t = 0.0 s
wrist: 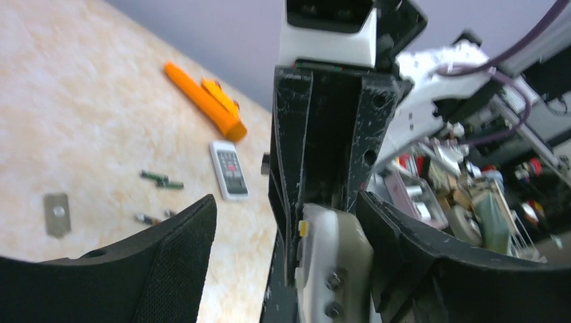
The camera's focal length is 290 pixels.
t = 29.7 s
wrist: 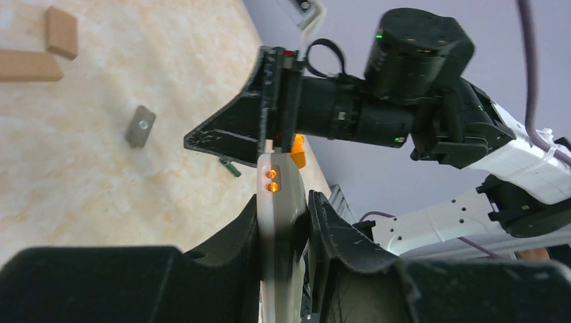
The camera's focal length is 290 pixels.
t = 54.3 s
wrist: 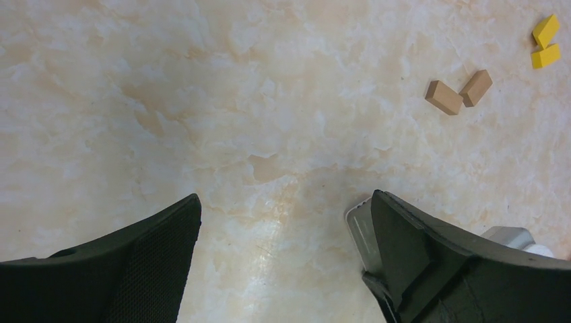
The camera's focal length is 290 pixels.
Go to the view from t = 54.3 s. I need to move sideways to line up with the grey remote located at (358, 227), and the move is 77 millimeters right.
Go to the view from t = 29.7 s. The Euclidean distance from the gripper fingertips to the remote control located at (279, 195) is 31 millimeters.
